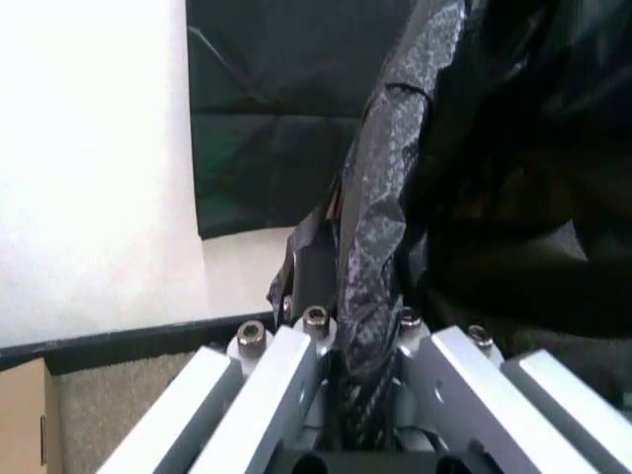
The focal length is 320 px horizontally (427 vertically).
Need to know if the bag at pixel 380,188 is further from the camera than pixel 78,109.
No

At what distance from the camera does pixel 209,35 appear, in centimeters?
31.1

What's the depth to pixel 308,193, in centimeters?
41.5

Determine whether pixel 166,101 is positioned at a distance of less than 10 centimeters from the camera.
No

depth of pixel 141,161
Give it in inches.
14.2

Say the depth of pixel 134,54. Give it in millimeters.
313

